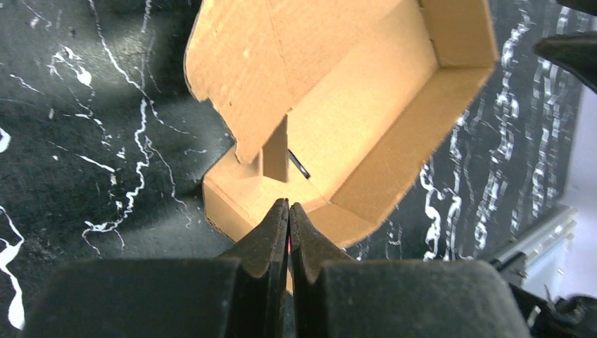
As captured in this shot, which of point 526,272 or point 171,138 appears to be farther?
point 526,272

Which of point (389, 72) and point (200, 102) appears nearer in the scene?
point (200, 102)

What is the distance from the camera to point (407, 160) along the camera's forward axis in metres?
0.235

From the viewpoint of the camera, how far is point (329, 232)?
0.696 ft

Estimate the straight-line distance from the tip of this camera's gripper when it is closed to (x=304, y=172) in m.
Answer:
0.086

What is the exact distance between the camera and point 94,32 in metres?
0.150

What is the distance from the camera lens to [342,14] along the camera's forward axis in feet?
0.487

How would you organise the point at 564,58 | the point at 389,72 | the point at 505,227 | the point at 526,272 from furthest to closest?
the point at 526,272 → the point at 505,227 → the point at 389,72 → the point at 564,58

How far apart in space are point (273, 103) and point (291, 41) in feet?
0.089

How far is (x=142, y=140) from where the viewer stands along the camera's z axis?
0.563 feet

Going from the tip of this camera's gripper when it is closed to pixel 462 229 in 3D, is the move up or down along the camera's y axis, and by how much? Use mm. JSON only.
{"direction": "down", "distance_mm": 54}

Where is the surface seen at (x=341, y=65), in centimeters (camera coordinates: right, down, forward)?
(3.7, -8.1, 23.0)

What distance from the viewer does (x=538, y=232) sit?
0.519m

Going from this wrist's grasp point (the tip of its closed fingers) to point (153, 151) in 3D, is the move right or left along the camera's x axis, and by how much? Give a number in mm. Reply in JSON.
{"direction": "left", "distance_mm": 78}

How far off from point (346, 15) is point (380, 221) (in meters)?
0.135

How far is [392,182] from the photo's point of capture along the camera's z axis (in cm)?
22.9

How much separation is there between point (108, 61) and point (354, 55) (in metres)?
0.167

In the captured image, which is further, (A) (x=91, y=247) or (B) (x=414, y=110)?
(B) (x=414, y=110)

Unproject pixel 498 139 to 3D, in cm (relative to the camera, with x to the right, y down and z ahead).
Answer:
(25.9, -4.1, 37.9)

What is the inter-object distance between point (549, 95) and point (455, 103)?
0.298 meters

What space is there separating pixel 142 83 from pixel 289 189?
0.390ft

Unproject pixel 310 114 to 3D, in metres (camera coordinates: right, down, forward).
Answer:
(0.013, -0.042, 0.225)

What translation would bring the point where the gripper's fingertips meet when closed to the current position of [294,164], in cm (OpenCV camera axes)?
(0.4, -2.3, 7.7)

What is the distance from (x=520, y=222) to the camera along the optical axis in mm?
469

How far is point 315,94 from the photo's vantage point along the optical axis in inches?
8.79

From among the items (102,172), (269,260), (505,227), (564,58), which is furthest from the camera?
(505,227)

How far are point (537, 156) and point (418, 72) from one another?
31.5 centimetres
